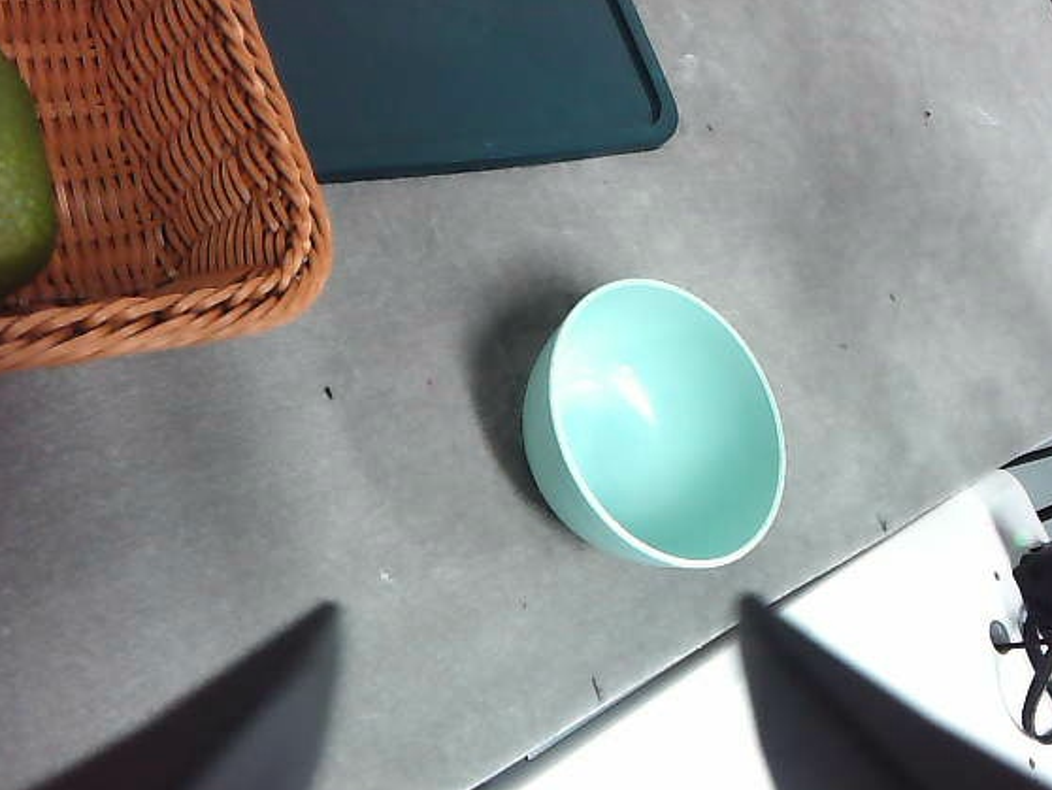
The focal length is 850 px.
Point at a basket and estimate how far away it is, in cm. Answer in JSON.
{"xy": [210, 172], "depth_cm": 28.5}
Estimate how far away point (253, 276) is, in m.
0.259
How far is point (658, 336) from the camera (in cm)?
38.2
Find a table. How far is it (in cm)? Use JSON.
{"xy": [304, 474], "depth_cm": 30.7}
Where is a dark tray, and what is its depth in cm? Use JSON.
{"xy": [455, 59], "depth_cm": 40.8}
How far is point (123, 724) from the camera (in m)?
0.255
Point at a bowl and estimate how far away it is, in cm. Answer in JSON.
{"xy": [658, 425], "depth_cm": 40.0}
